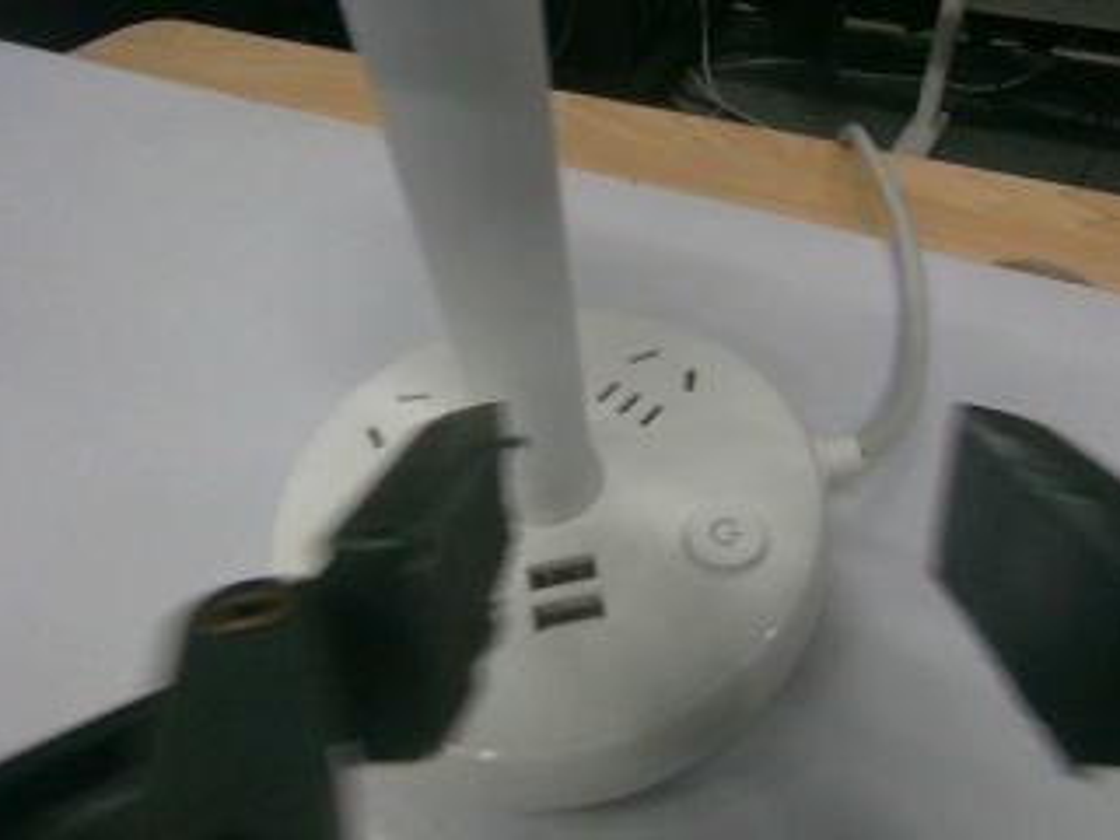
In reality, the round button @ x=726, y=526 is 0.6 inches wide.
